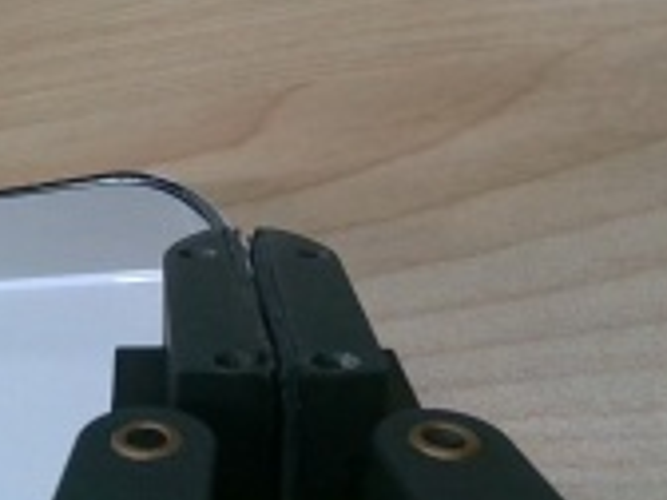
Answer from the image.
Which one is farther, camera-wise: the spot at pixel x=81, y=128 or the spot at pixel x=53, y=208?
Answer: the spot at pixel x=81, y=128
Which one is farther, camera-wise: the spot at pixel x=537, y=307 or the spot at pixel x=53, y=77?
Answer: the spot at pixel x=53, y=77
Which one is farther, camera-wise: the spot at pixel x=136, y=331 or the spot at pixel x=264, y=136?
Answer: the spot at pixel x=264, y=136
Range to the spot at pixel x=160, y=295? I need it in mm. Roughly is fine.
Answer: 155 mm
